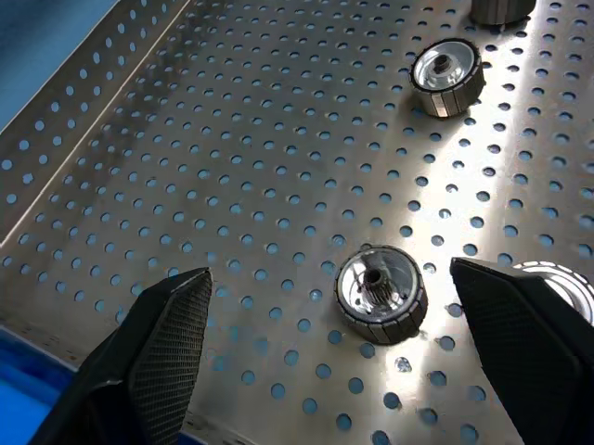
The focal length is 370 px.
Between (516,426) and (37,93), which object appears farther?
(37,93)

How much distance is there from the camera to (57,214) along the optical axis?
0.269 meters

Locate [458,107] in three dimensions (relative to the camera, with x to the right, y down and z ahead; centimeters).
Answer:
(9.9, -7.2, 22.6)

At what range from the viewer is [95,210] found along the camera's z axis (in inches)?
10.40

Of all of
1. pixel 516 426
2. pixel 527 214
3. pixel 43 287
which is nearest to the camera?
pixel 516 426

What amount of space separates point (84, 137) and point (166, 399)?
0.959 feet

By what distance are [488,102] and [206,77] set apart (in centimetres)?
21.3

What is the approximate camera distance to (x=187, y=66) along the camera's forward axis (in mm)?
311

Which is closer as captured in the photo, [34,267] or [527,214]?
[527,214]

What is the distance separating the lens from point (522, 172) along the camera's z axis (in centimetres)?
20.9

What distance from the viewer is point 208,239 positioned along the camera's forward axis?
23.4 centimetres

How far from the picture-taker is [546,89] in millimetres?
228

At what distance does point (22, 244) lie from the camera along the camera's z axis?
26.4cm

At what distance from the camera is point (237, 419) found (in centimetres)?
18.6

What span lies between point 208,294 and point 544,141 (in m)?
0.214

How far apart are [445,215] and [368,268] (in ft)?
0.197

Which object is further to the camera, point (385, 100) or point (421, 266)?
point (385, 100)

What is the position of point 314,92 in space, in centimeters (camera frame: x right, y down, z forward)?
(1.2, -9.7, 27.1)

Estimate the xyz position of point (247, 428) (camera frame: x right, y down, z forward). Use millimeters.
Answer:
(-26, 103, 183)

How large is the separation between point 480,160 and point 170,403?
0.210 m

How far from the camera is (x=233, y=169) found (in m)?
0.254

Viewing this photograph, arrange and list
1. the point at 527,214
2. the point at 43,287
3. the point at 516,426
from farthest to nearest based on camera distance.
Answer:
1. the point at 43,287
2. the point at 527,214
3. the point at 516,426

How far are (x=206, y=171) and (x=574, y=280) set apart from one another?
0.221m
